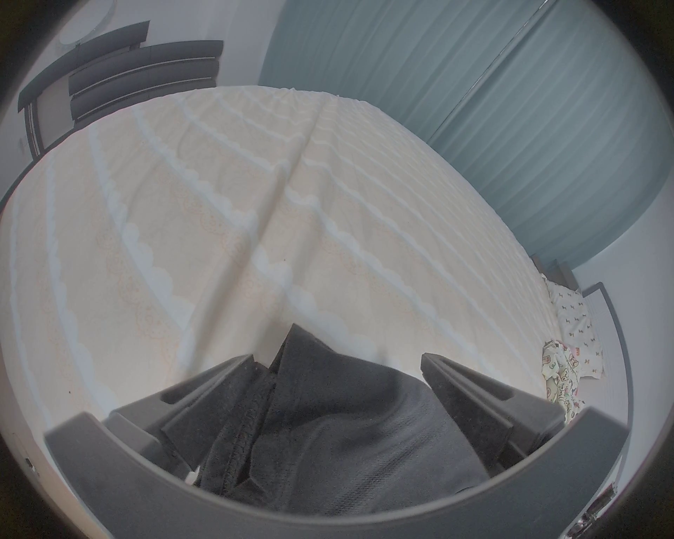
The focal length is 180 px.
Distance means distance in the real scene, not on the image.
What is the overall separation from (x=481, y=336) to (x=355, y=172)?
0.301 meters

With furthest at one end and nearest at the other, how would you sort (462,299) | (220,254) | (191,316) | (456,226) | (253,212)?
1. (456,226)
2. (462,299)
3. (253,212)
4. (220,254)
5. (191,316)

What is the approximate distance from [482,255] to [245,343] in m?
0.459

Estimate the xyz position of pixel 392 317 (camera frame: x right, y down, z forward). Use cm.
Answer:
(5.0, 4.3, 15.6)

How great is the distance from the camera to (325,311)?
13.3 cm

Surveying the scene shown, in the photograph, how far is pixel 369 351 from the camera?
0.430 ft

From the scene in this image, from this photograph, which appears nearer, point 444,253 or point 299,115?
point 444,253

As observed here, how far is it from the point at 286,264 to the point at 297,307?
0.034 m

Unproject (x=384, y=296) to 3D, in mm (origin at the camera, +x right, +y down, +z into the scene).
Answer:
(44, 24, 163)

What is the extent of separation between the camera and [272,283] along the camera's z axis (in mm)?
123

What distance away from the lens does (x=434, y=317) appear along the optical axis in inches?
7.03

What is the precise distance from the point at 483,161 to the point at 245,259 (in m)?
1.504

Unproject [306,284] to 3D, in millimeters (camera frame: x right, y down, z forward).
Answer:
(-22, 11, 136)

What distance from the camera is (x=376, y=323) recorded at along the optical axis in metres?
0.146

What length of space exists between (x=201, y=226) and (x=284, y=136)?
0.666 feet

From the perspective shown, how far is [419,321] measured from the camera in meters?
0.167

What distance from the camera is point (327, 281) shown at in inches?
5.72

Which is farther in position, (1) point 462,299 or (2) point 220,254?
(1) point 462,299

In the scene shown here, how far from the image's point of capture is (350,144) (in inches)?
12.37

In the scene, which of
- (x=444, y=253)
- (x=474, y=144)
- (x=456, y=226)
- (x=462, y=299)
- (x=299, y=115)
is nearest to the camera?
(x=462, y=299)

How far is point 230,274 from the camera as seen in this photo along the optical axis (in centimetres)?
11.4

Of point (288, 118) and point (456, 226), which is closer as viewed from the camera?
point (288, 118)

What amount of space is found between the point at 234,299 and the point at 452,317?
0.225 metres
